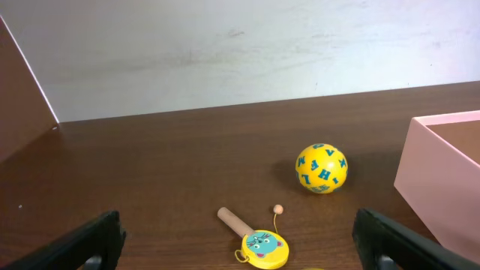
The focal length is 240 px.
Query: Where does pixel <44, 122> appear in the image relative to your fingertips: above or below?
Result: Above.
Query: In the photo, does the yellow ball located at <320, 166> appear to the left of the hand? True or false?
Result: False.
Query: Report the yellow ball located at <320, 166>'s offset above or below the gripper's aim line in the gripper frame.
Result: 101 millimetres down.
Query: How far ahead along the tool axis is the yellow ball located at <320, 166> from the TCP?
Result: Roughly 194 millimetres.
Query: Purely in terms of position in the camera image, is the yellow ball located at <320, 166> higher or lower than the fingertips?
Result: Higher.
